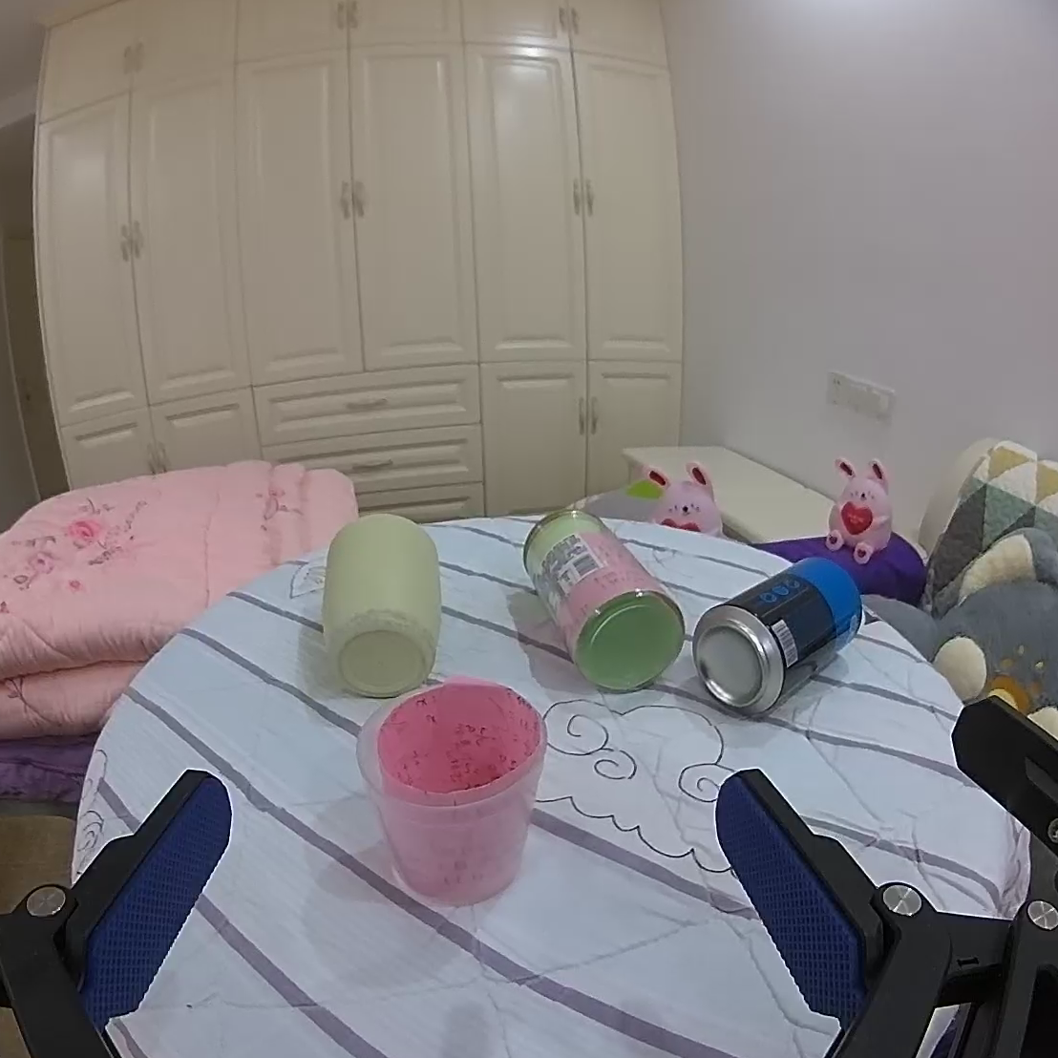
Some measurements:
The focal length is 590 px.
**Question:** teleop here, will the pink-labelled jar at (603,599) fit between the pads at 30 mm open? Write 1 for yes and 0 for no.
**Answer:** 0

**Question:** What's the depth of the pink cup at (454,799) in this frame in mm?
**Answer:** 180 mm

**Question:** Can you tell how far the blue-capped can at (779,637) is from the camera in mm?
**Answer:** 275 mm

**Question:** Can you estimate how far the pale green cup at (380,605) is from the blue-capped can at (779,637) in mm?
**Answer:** 214 mm

